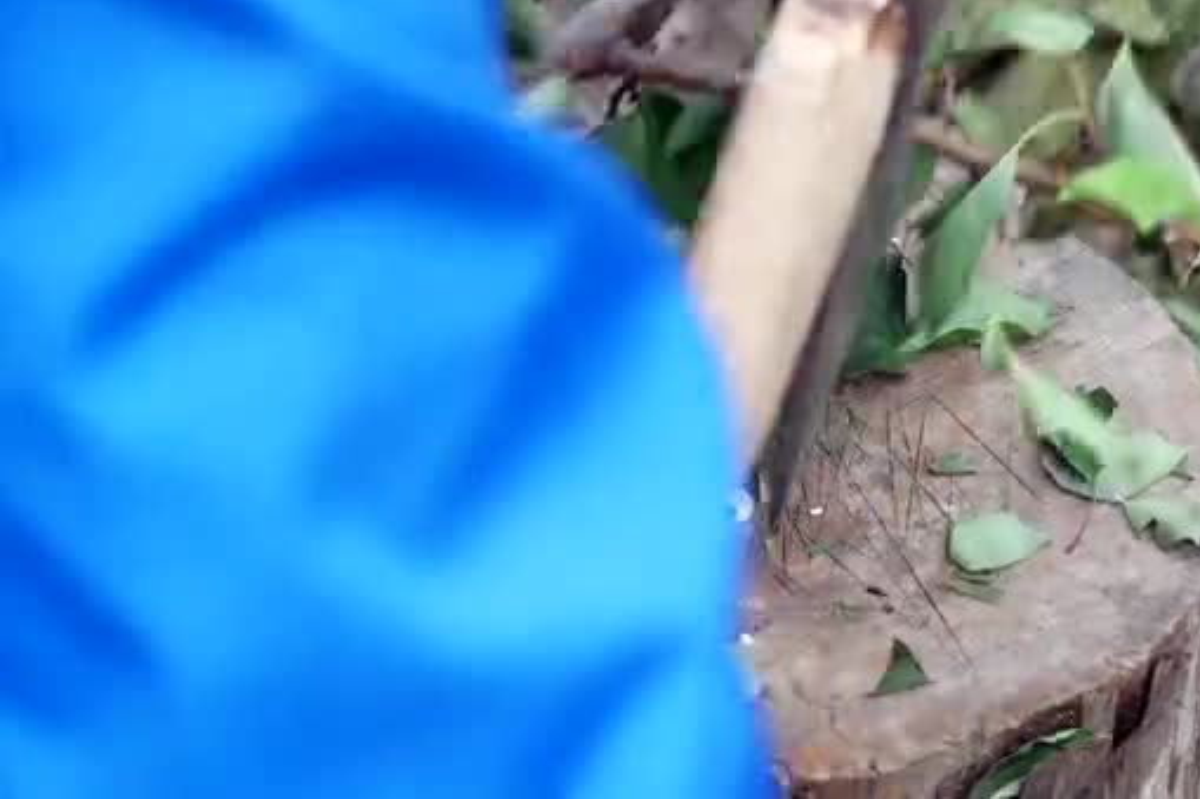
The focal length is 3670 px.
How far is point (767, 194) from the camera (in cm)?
161.8
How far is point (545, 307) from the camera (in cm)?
135.9
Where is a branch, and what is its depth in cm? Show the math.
Location: (656, 69)
Edge pixels: (569, 57), (746, 81)
Size in the image = √((746 - 569)² + (81 - 57)²) = 179 px
Actual size ≈ 11.0 cm
Distance = focal length × actual size / size in the image = 3670 × 11.0 / 179 = 225.5 cm
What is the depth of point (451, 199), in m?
1.352
